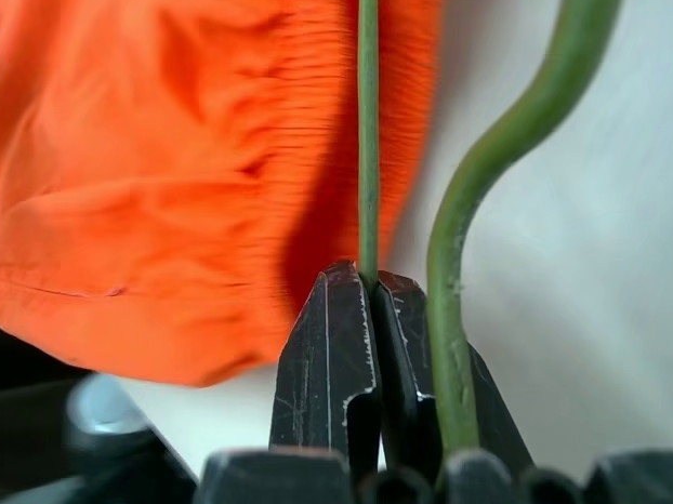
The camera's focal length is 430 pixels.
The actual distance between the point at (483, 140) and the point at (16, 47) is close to 11 in.
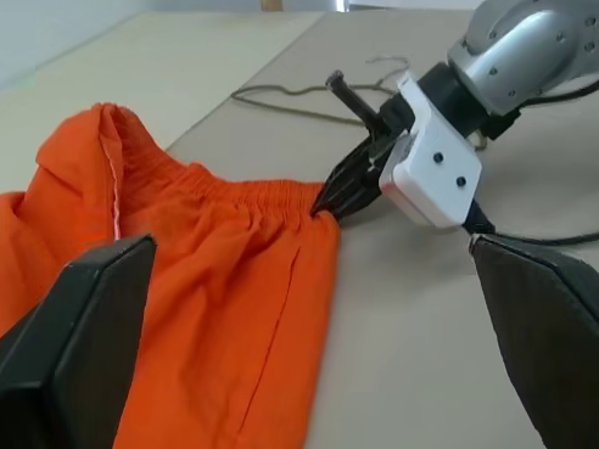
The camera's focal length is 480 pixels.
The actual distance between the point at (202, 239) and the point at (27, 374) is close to 11 in.
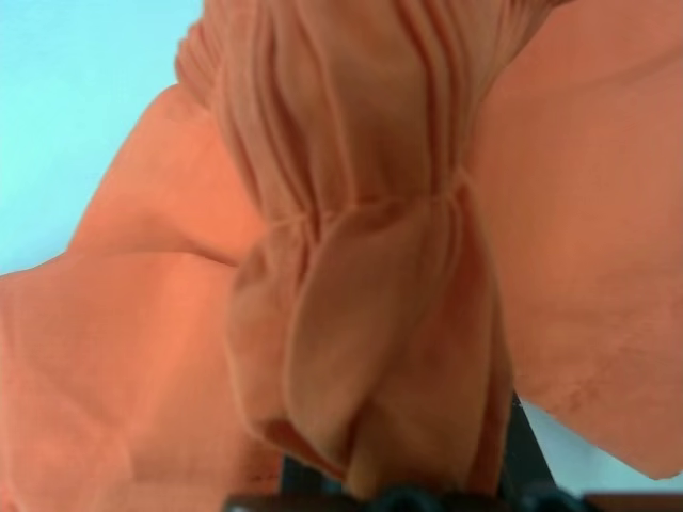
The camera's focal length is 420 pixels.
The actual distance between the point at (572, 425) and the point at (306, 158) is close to 3 in.
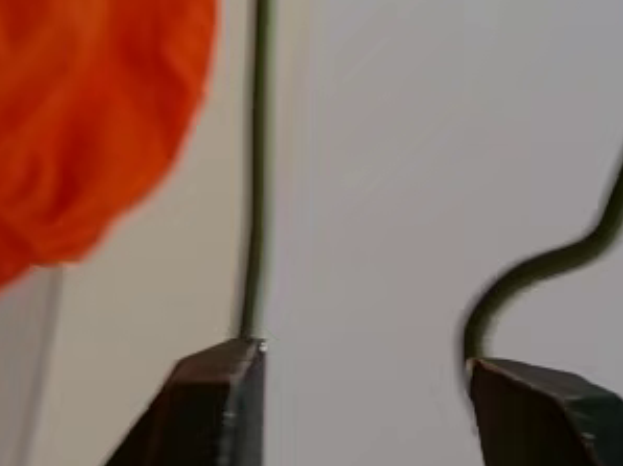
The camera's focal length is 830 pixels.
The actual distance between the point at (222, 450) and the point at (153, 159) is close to 11 in.
